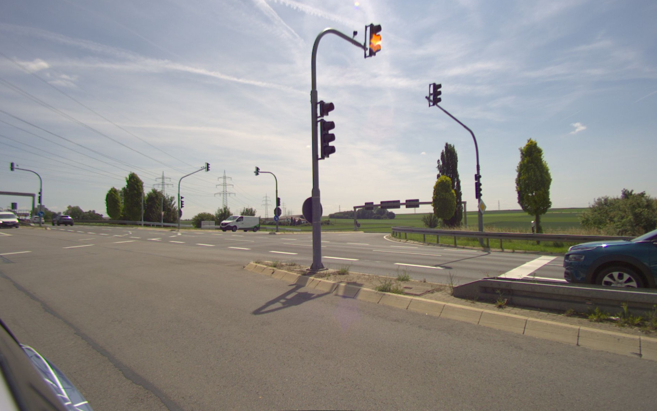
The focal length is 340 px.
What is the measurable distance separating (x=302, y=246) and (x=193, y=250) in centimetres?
556

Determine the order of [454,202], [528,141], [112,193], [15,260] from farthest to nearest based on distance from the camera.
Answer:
1. [112,193]
2. [454,202]
3. [528,141]
4. [15,260]

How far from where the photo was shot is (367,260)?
11.6 meters

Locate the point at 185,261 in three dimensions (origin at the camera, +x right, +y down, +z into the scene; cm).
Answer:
(-436, 175, 1080)

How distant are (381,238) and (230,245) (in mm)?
14327

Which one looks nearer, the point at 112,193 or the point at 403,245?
the point at 403,245

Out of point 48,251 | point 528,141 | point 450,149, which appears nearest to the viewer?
point 48,251

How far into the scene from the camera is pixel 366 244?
20.3 metres

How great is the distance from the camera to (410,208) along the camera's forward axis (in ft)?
240

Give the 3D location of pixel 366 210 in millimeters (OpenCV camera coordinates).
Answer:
(10137, 1271, 79357)

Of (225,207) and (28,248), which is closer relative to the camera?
(28,248)

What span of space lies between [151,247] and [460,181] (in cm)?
3663

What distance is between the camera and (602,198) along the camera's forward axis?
88.8ft

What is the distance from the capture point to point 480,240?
20967mm

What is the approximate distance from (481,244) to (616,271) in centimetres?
1288

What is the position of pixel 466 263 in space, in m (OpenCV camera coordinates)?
(4.56, 1.84, 10.90)

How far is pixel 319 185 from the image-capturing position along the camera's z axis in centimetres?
780

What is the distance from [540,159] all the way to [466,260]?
11155 mm

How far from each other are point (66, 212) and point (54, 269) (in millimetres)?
64384

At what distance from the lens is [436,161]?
4382 cm

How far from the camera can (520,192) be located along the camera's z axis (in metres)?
20.0

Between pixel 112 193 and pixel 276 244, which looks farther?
pixel 112 193

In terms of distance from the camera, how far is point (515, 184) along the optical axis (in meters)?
20.5
